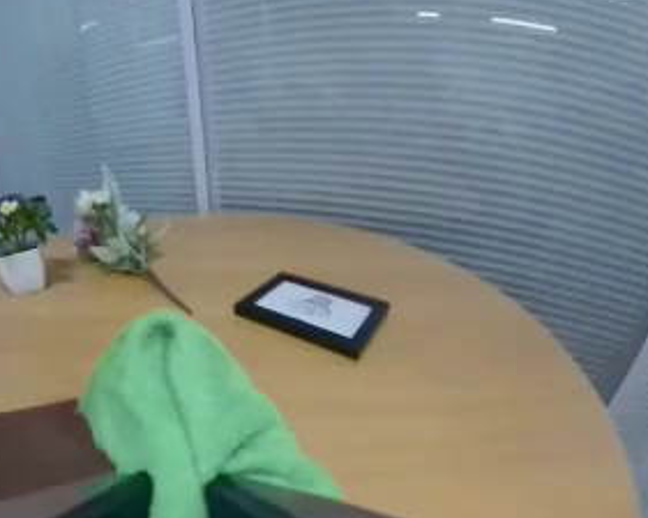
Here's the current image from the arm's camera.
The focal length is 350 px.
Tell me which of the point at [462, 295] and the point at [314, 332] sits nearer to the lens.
the point at [314, 332]
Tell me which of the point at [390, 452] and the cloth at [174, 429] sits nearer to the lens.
the cloth at [174, 429]
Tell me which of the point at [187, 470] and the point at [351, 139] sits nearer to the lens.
the point at [187, 470]
